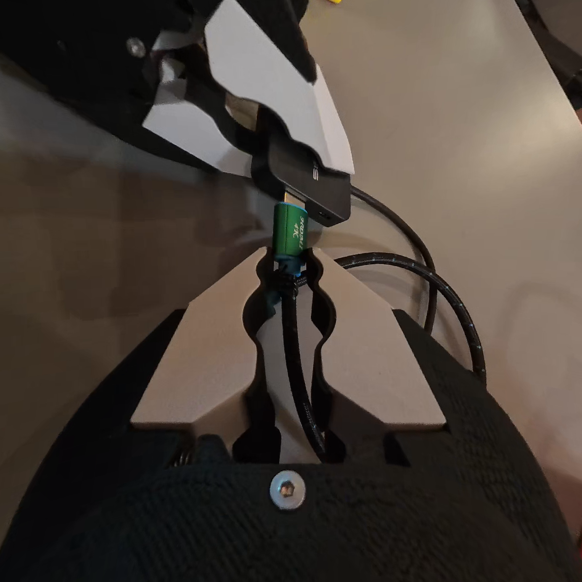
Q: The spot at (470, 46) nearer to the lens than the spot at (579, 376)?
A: No.
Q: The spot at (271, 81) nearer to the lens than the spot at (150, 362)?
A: No.
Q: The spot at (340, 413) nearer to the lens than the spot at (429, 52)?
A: Yes.
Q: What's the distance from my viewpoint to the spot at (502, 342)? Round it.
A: From where the picture was taken, the spot at (502, 342) is about 8 inches away.
